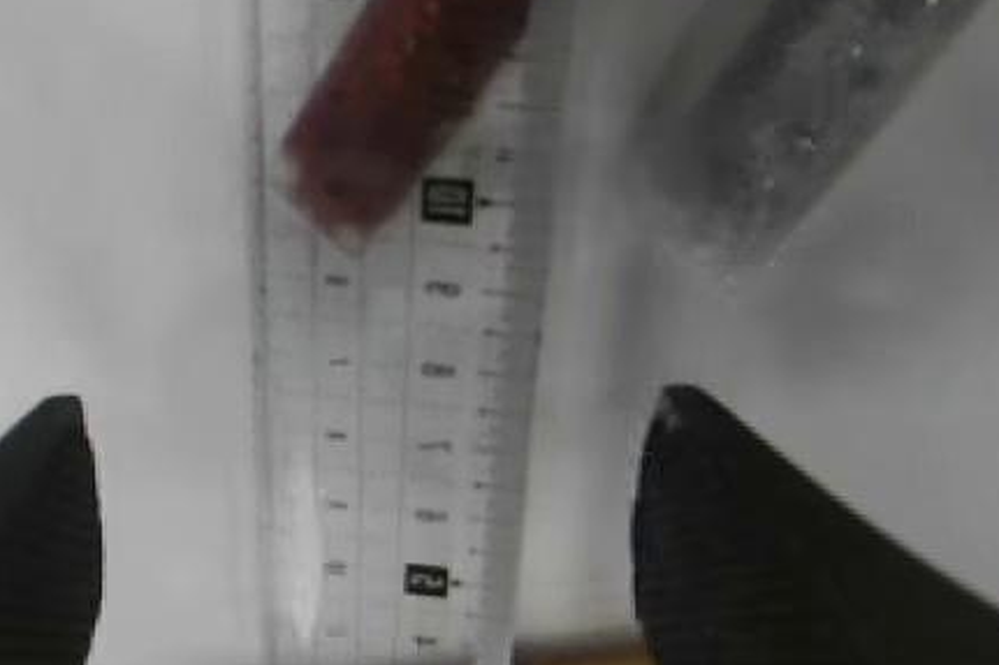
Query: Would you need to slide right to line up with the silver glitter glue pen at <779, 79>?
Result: Yes
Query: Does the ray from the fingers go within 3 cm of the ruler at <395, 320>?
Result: Yes
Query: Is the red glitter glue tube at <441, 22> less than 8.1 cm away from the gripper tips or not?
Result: Yes
